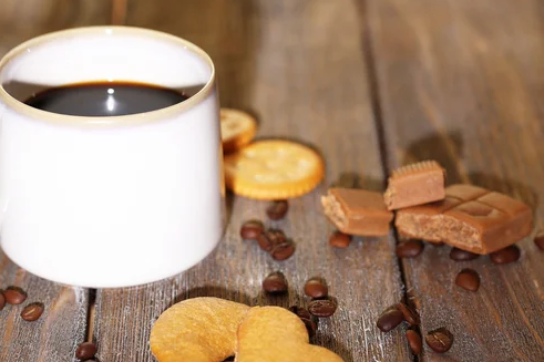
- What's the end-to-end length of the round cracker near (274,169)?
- 1.8 in end to end.
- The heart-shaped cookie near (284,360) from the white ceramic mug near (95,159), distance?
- 4.0 in
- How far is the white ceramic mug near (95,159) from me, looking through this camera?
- I'd estimate 18.6 in.
